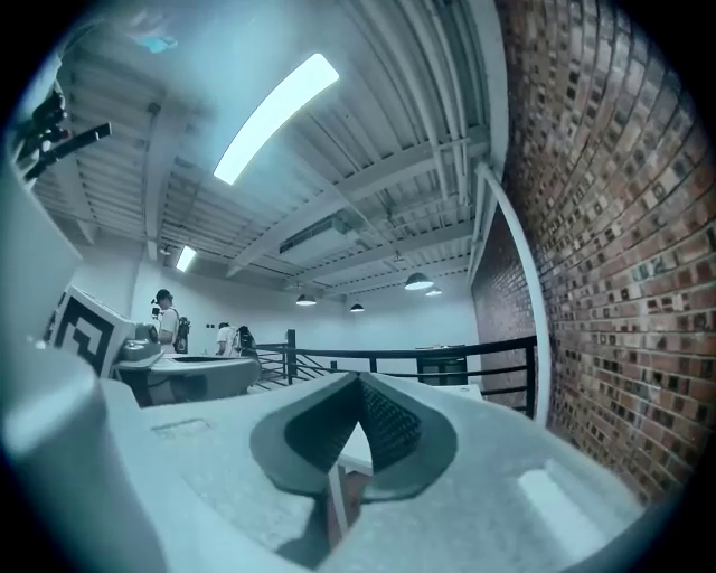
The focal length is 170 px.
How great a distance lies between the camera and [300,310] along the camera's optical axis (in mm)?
5678

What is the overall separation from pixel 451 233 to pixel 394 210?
135.1cm

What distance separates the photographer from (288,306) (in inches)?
208.55

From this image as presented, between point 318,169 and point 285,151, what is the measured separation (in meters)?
0.420

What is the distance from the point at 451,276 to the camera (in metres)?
5.817

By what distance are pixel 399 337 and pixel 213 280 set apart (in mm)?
6271

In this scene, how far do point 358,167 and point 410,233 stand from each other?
6.101ft

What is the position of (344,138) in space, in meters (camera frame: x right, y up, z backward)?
(-0.163, 1.518, -1.375)

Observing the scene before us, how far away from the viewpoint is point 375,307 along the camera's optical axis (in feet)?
22.516

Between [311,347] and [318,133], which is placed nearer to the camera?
[318,133]

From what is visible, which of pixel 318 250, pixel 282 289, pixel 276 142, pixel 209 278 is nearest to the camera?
pixel 276 142

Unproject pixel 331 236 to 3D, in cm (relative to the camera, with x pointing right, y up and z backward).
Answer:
(-44.7, 81.8, -257.8)

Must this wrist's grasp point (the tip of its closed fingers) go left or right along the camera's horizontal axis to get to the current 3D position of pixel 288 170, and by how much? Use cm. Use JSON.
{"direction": "left", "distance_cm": 83.3}

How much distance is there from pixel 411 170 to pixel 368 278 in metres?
4.513

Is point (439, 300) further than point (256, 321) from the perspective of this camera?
Yes

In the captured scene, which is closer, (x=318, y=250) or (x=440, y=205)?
(x=440, y=205)

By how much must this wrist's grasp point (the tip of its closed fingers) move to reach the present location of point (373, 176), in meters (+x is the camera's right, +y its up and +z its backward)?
(0.147, 1.281, -1.543)

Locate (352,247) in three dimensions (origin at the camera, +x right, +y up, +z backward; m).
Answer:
(-0.160, 0.907, -3.694)

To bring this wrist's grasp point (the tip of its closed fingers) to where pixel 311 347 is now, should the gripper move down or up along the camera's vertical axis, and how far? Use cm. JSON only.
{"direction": "down", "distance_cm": 204.6}

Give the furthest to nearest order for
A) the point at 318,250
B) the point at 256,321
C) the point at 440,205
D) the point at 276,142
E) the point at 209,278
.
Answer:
the point at 256,321, the point at 209,278, the point at 318,250, the point at 440,205, the point at 276,142

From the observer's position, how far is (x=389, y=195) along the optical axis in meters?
2.216

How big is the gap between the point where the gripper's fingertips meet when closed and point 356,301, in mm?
6905

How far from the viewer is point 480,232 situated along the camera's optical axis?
2.536 metres

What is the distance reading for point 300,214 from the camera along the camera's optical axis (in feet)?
7.252

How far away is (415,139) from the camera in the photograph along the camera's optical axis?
4.537 feet

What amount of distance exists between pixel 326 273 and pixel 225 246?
8.004 ft

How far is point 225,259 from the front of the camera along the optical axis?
3.470 metres
